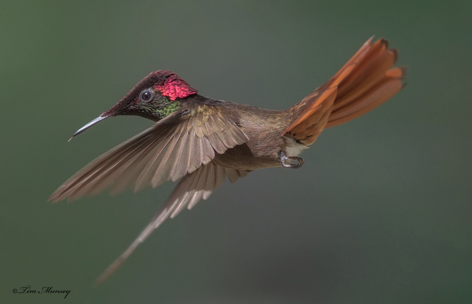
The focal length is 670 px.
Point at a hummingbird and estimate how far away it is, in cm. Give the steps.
Location: (224, 135)
Edge pixels: (51, 195), (405, 73)
Size in the image = sqrt((405 - 51)^2 + (195 - 73)^2) = 374 px
Actual size: about 9.0 cm
Distance = focal length * actual size / size in the image = 670 * 9.0 / 374 = 16.1 cm
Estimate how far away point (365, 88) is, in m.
0.162
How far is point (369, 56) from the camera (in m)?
0.151
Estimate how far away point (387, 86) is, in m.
0.161
